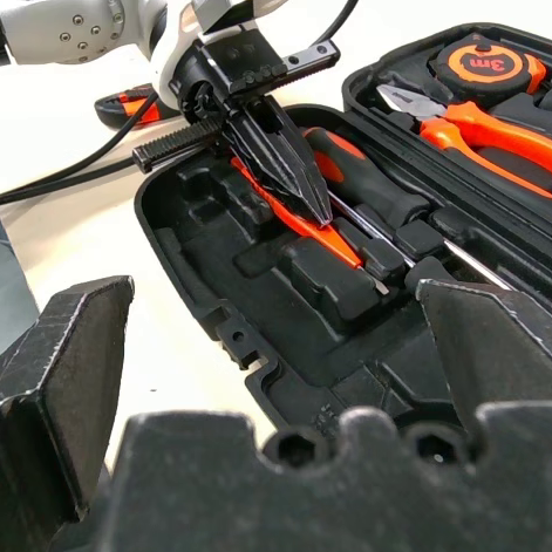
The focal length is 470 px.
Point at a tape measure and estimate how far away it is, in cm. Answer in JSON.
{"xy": [483, 72], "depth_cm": 28.5}
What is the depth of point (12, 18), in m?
0.234
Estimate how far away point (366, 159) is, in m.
0.254
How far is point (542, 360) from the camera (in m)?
0.064
